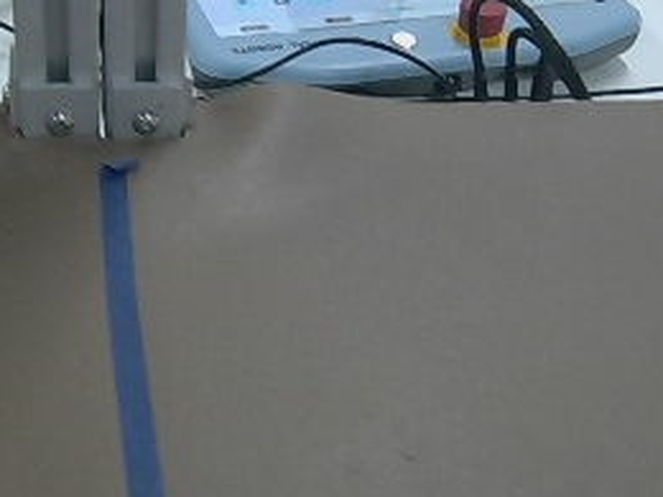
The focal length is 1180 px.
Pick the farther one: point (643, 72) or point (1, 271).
point (643, 72)

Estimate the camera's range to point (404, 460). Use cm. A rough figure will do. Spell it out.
thirty-five centimetres

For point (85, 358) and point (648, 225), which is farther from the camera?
point (648, 225)

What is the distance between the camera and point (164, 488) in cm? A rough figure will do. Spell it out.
thirty-three centimetres

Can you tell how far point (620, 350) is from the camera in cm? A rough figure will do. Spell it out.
thirty-nine centimetres

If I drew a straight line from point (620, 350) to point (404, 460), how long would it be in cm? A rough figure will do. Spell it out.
nine centimetres

